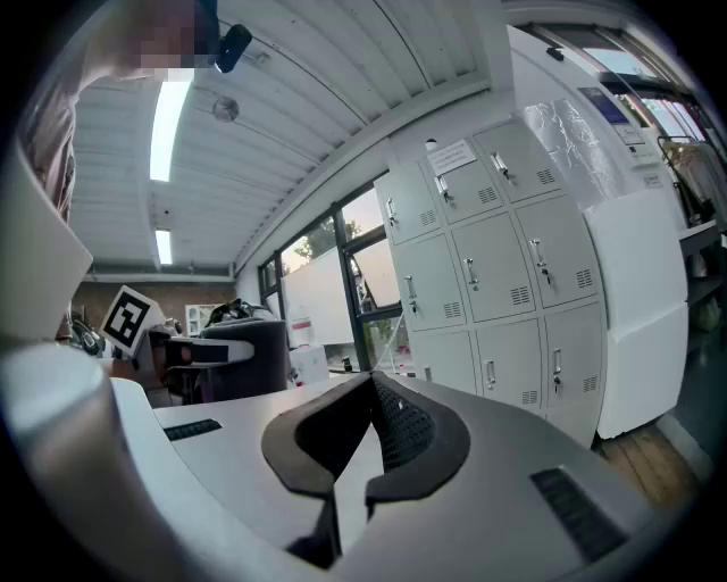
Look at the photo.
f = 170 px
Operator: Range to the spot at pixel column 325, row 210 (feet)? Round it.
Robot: 7
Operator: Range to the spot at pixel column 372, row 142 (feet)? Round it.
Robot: 5
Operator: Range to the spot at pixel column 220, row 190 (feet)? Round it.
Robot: 5
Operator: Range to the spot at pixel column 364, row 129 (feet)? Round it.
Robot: 5
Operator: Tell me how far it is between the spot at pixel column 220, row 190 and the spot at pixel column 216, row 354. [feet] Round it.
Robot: 9
